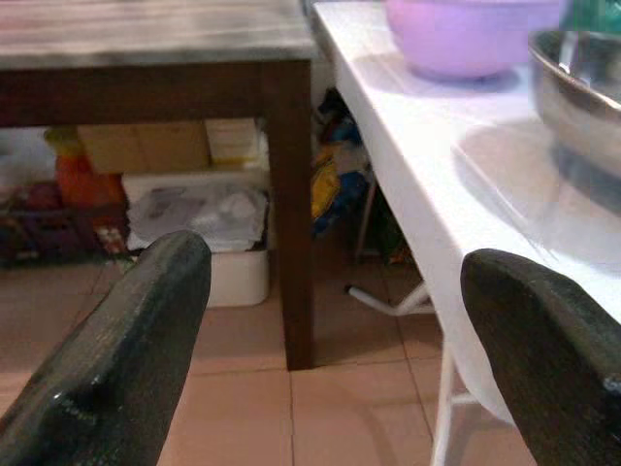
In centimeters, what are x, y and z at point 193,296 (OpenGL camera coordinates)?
(-2.6, -1.4, -8.7)

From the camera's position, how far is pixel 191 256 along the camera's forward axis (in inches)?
3.44

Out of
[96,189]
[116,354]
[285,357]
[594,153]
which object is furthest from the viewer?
[96,189]

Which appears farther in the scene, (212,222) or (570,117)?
(212,222)

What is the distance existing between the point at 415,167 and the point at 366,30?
0.347 meters

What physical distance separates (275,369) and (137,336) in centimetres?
89.0

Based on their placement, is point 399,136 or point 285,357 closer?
point 399,136

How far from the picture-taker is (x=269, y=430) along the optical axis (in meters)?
0.803

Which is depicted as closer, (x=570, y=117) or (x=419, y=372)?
(x=570, y=117)

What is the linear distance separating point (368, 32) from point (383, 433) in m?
0.724

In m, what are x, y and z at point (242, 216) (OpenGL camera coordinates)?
(-0.160, 0.039, -0.903)

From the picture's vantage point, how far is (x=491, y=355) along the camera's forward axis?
0.290ft

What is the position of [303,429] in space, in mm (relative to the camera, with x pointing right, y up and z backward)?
(-19, -399, -803)

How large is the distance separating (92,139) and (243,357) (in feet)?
2.069

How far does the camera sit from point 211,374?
893mm

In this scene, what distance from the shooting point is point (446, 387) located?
27.12 inches

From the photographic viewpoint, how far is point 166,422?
76mm

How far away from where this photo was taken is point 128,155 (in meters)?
0.983

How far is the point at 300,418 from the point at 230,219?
0.451 m

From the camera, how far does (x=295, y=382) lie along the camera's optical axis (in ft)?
2.876

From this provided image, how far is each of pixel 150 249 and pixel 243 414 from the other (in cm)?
84.0

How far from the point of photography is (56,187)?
42.09 inches

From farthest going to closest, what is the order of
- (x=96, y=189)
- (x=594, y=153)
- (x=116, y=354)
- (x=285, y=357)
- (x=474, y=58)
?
(x=96, y=189) → (x=285, y=357) → (x=474, y=58) → (x=594, y=153) → (x=116, y=354)
